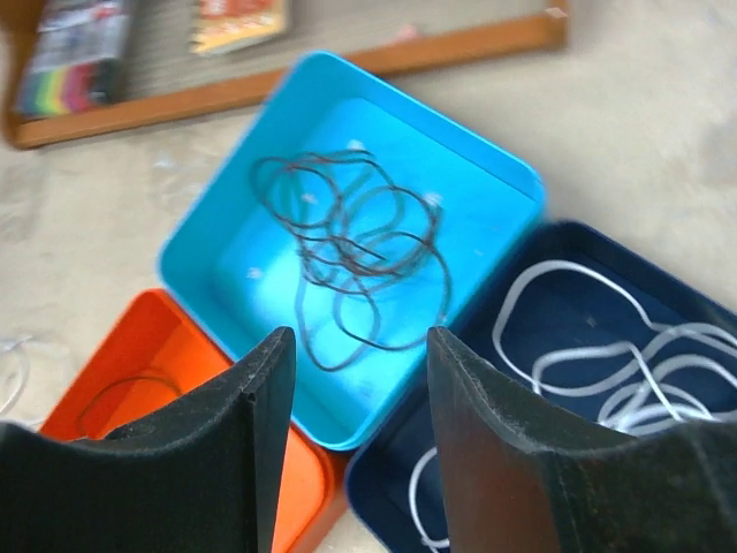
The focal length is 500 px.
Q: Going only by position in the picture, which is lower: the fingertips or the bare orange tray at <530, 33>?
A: the fingertips
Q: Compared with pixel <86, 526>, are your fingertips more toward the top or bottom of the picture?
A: top
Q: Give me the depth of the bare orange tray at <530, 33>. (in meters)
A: roughly 0.303 meters
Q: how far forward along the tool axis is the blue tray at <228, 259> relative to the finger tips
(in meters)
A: roughly 0.168 meters
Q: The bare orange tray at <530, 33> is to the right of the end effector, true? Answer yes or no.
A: yes
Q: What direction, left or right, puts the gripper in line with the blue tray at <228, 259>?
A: left
